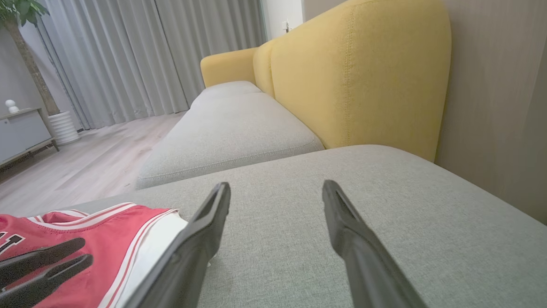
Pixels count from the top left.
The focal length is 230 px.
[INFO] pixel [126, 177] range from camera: 150.4 cm
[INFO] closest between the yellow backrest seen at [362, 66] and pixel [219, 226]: Pixel [219, 226]
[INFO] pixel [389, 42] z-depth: 54.6 cm
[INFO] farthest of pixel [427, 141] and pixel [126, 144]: Pixel [126, 144]
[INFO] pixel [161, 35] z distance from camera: 323.8 cm
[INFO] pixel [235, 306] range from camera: 19.5 cm
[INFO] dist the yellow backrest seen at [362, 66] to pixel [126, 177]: 155.6 cm
